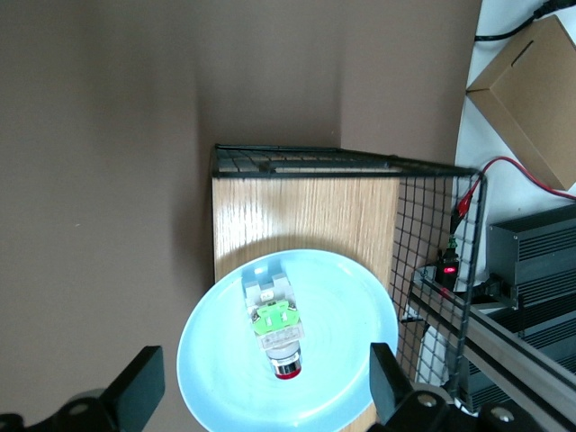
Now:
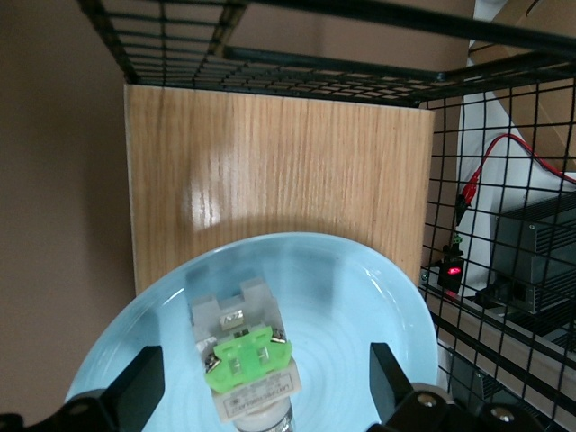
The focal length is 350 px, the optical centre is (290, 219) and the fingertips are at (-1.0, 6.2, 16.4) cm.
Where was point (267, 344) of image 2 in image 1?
[285, 310]
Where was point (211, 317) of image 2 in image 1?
[256, 294]
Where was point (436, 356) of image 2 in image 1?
[397, 330]
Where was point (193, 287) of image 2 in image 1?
[246, 278]
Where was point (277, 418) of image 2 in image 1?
[291, 352]
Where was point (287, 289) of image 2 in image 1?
[300, 280]
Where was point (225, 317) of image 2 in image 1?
[263, 294]
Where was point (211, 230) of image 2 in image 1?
[257, 245]
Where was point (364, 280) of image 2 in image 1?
[349, 277]
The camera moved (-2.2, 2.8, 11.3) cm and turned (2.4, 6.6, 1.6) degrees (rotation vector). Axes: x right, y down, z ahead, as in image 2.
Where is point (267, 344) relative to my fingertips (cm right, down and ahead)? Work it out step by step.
Match in image 1: (285, 310)
Lens distortion: small, but there's too little parallax to triangulate reliably
Estimated depth: about 14.2 cm
Right of the camera = (x - centre x) * depth / focal length = (267 - 290) * 14.2 / 350 = -0.9 cm
Down from the camera = (y - centre y) * depth / focal length = (344 - 219) * 14.2 / 350 = 5.1 cm
Offset = (right, down, depth) - fingertips = (-0.9, 5.1, 14.2) - (-1.0, 6.2, 16.4) = (0.1, -1.1, -2.2) cm
Between the fingers? maybe
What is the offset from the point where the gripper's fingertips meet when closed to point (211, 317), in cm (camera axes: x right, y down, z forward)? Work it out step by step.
Match in image 1: (256, 294)
Lens distortion: small
Without the rotation = (256, 294) rotated by (-2.4, -6.6, -1.6) degrees = (216, 313)
Parallax in x = 216 - 211 = 5 px, too small to triangulate
Estimated depth: about 14.6 cm
Right of the camera = (x - centre x) * depth / focal length = (211 - 290) * 14.6 / 350 = -3.3 cm
Down from the camera = (y - centre y) * depth / focal length = (317 - 219) * 14.6 / 350 = 4.1 cm
Offset = (right, down, depth) - fingertips = (-3.3, 4.1, 14.6) - (-1.0, 6.2, 16.4) = (-2.3, -2.1, -1.8) cm
Between the fingers? no
